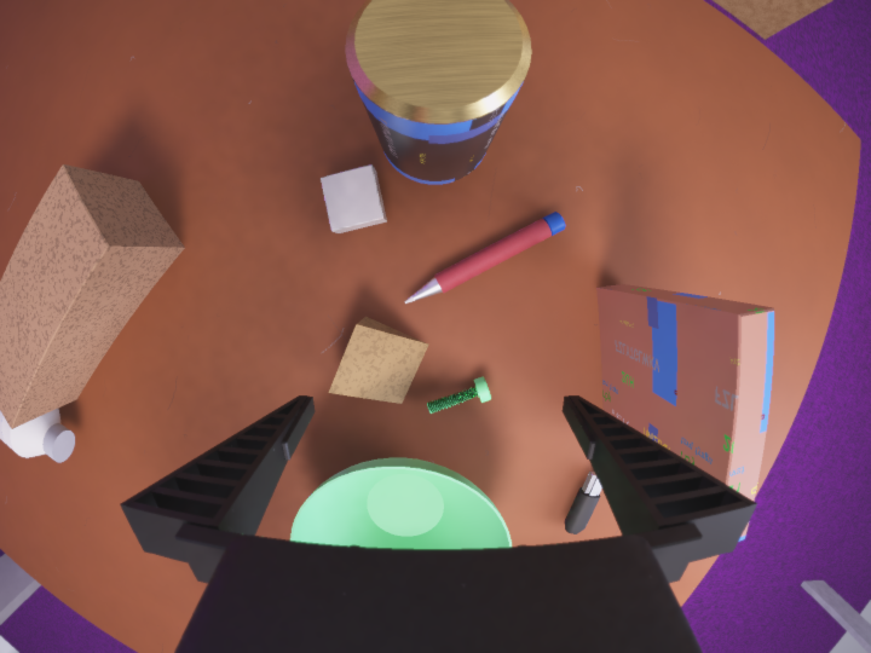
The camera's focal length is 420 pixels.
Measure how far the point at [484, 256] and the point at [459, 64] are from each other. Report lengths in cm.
approx. 13cm
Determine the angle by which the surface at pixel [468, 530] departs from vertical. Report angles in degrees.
approx. 39°
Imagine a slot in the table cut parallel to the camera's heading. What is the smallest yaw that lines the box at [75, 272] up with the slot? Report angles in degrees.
approx. 54°
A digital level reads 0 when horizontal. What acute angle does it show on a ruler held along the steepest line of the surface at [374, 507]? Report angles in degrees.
approx. 1°
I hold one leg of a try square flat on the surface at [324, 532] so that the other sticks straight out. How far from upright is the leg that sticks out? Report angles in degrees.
approx. 58°
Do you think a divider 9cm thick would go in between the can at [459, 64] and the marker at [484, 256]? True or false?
false
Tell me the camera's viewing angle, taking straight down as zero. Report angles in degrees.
approx. 9°
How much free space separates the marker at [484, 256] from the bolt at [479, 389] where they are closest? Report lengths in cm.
approx. 6cm
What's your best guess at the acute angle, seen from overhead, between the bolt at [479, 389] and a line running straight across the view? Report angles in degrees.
approx. 20°
